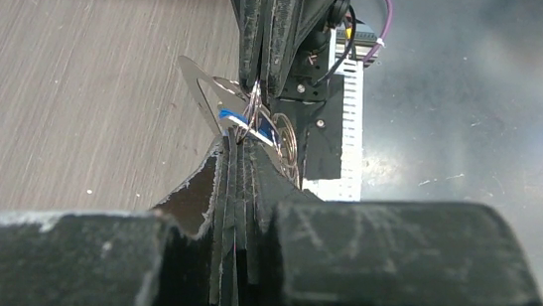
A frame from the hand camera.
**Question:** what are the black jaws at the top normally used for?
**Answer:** picking up and holding things

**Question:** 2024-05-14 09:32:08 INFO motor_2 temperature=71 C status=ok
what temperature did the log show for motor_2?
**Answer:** 71 c

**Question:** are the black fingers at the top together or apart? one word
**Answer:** together

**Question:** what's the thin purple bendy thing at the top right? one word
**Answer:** cable

